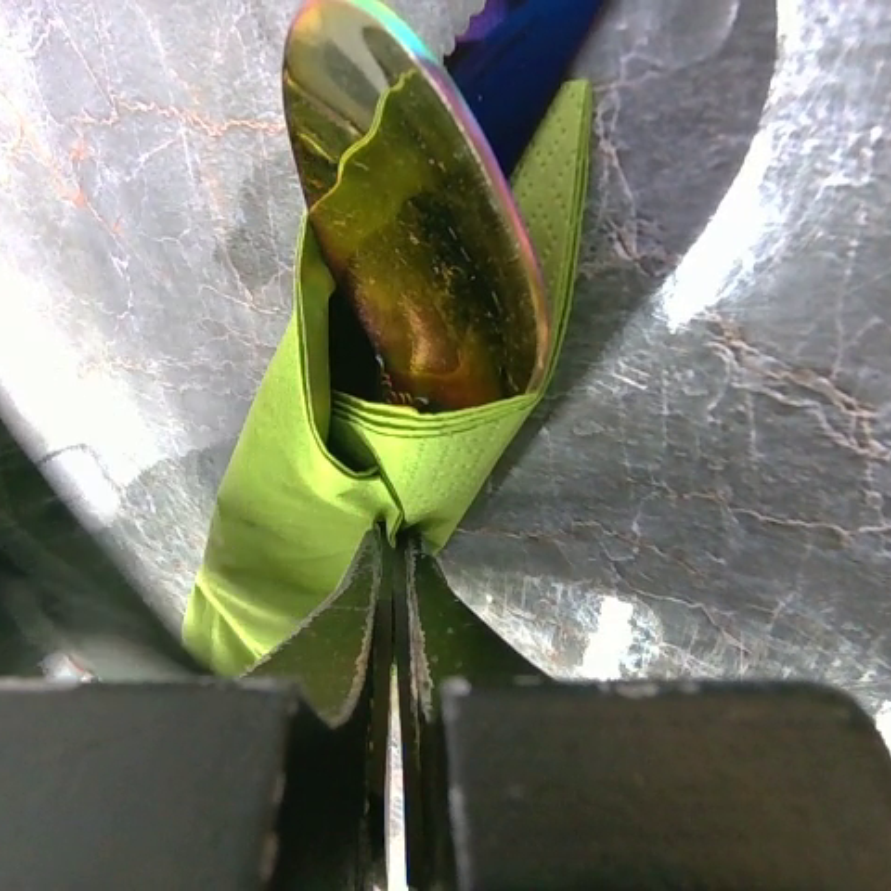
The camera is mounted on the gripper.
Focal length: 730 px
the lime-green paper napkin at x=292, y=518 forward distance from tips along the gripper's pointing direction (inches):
0.4
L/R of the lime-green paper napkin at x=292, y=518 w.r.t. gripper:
left
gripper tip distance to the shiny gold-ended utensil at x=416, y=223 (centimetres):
7.3
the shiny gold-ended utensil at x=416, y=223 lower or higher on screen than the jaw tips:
higher
